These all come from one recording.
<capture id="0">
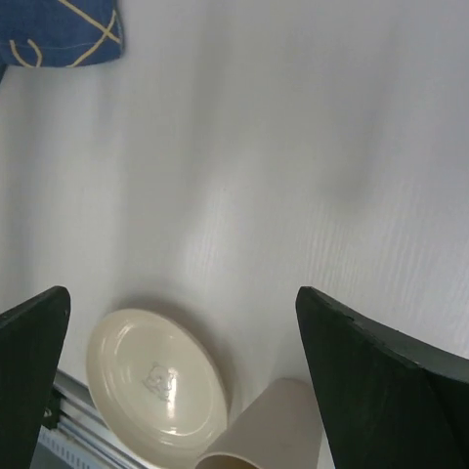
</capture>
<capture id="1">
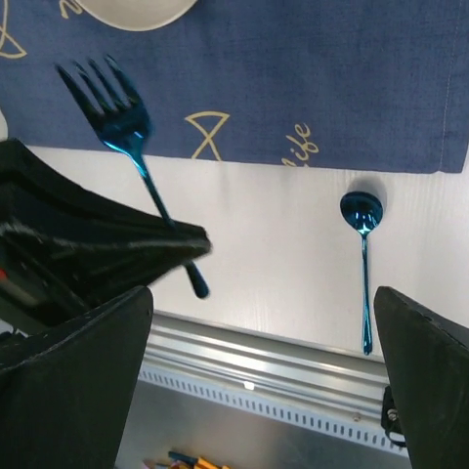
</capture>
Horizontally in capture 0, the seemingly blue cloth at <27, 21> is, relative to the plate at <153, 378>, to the left.
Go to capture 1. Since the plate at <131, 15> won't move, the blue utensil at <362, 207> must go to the left in the image to meet it.
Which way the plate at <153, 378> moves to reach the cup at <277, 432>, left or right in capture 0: right.
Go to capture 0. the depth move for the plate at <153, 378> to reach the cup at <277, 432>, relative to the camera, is closer
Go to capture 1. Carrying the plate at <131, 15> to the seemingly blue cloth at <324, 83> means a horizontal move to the right in the frame.
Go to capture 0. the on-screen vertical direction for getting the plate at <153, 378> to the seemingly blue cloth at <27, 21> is up
